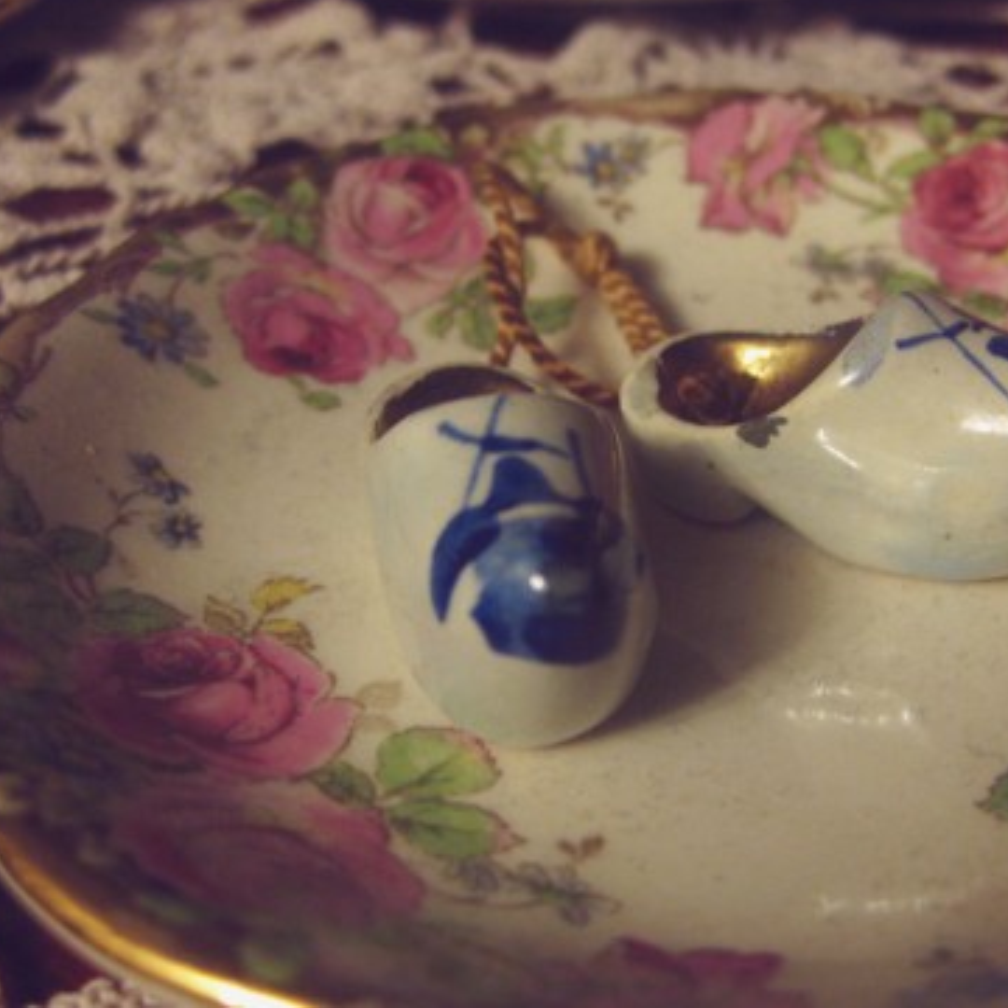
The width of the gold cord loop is 0.014m.
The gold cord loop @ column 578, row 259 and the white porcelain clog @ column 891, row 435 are 0.042m apart.
